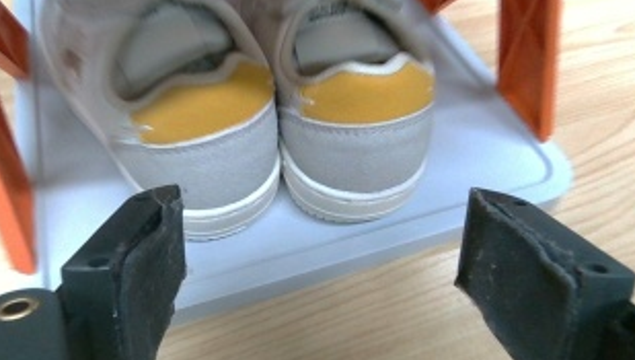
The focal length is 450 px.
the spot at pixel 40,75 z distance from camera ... 218 millimeters
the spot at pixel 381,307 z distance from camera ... 177 millimeters
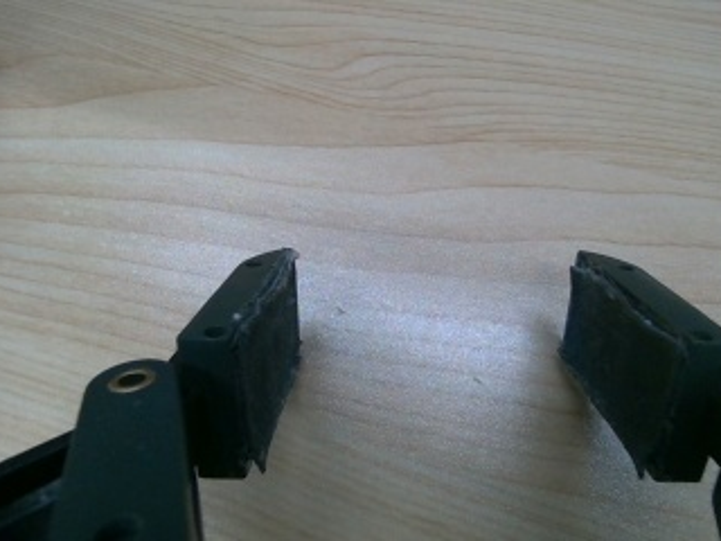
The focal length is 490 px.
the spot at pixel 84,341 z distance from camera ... 112 millimeters
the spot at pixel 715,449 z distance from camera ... 62 millimeters
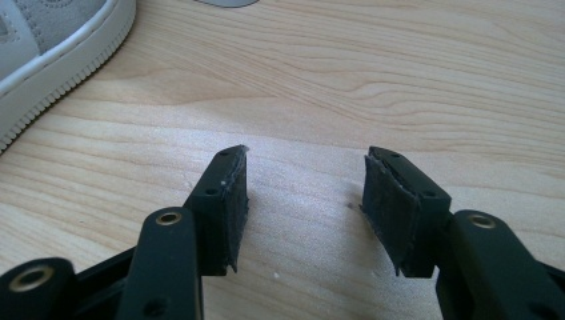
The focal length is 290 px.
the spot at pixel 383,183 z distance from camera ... 79 millimeters
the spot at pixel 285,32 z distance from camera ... 158 millimeters
